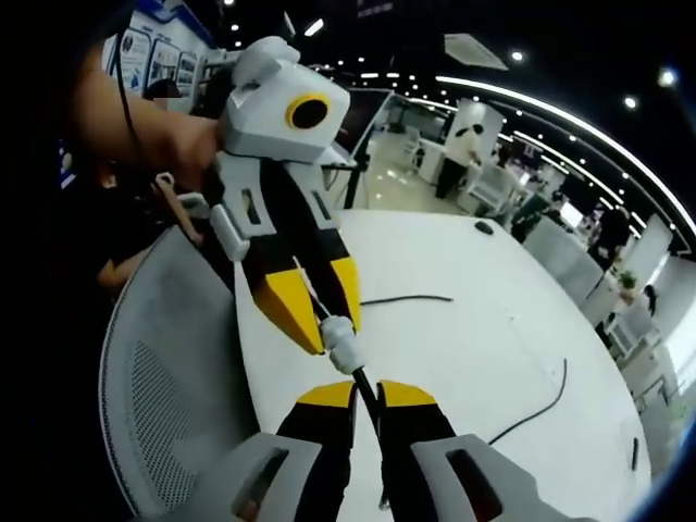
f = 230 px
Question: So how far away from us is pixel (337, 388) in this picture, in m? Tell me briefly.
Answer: Roughly 0.092 m.

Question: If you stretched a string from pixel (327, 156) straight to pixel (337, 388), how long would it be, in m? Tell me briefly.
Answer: approx 0.668 m

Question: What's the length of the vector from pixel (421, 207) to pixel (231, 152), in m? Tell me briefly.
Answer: approx 3.285 m

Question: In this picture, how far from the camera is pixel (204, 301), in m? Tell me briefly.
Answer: Roughly 0.282 m.

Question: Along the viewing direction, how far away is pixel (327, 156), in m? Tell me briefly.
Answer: It's about 0.624 m away.

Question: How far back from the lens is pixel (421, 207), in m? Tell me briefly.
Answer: It's about 3.134 m away.

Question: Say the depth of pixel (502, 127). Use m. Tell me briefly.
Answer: Estimated at 4.626 m.

